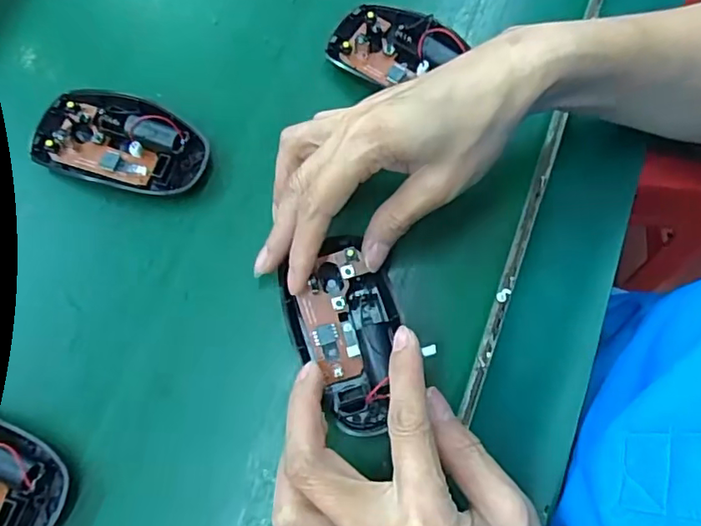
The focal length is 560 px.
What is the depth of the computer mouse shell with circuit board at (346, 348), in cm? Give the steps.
Edges: (323, 243), (386, 431)
Real size ≈ 10.4 cm
Apparent size = √((386 − 323)² + (431 − 243)²) = 198 px
Distance = focal length × real size ÷ apparent size = 560 × 10.4 ÷ 198 = 29.4 cm
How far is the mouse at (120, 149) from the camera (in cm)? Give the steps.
Edges: (40, 121), (209, 163)
Real size ≈ 10.6 cm
Apparent size = √((209 − 40)² + (163 − 121)²) = 174 px
Distance = focal length × real size ÷ apparent size = 560 × 10.6 ÷ 174 = 34.1 cm
